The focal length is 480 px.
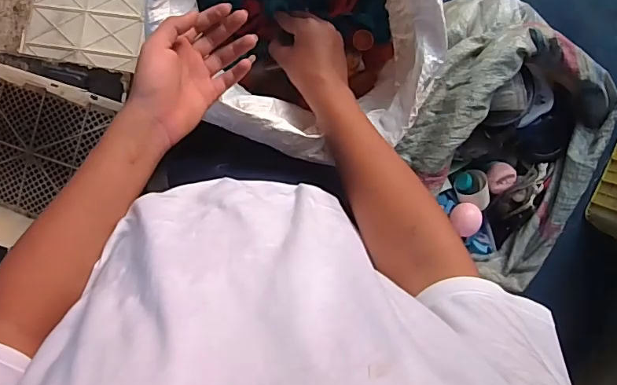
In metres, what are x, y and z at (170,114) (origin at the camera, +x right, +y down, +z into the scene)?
(-0.127, -0.071, 0.429)

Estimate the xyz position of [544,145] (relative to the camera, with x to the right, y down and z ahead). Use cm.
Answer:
(48.5, -7.5, 89.7)

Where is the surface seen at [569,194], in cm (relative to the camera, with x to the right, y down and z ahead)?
(51.1, 2.5, 84.3)

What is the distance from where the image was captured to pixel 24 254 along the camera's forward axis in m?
0.36

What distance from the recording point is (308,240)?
13.89 inches

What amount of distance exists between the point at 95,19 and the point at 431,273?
3.233ft

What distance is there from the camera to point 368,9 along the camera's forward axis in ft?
2.26

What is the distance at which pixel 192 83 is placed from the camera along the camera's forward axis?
0.47 meters

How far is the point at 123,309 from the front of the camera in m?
0.28

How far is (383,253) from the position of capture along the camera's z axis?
46.4 cm

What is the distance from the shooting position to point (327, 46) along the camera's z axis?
0.56m

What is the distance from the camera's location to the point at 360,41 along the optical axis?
69.0 cm

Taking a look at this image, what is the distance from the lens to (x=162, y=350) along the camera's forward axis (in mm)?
239

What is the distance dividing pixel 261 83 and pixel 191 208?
0.33 meters

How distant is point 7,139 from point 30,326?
74.3 cm
